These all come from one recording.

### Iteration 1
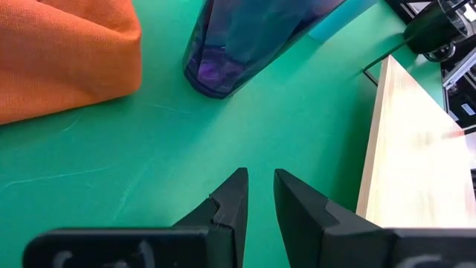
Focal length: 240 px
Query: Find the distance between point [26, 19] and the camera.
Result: 0.120 m
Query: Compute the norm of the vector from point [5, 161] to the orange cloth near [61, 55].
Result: 0.069 m

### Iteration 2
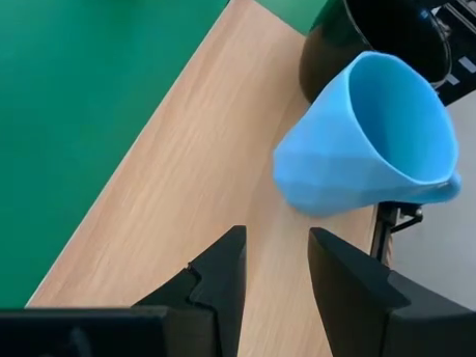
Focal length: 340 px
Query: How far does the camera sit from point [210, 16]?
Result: 0.356 m
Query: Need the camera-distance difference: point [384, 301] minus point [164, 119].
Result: -0.176 m
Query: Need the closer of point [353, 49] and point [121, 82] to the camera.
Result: Point [353, 49]

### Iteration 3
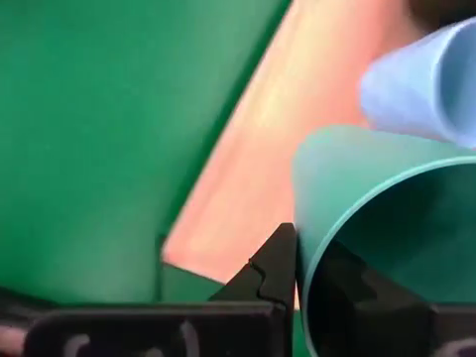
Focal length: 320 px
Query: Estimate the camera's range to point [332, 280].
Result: 0.067 m
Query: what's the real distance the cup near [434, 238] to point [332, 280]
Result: 0.086 m
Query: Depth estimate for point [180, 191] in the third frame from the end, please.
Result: 0.173 m
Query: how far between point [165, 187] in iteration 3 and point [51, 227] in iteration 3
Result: 0.099 m
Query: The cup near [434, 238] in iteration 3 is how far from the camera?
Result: 0.126 m
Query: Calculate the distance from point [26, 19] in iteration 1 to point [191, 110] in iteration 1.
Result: 0.111 m
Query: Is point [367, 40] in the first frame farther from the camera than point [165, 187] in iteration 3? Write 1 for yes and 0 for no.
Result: 1
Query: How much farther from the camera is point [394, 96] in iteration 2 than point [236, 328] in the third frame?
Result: 0.187 m
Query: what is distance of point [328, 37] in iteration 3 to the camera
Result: 0.276 m
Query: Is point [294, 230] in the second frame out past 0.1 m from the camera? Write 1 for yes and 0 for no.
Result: 1
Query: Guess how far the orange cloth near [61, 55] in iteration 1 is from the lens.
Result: 0.137 m
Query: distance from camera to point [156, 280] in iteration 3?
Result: 0.318 m
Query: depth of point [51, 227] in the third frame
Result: 0.289 m
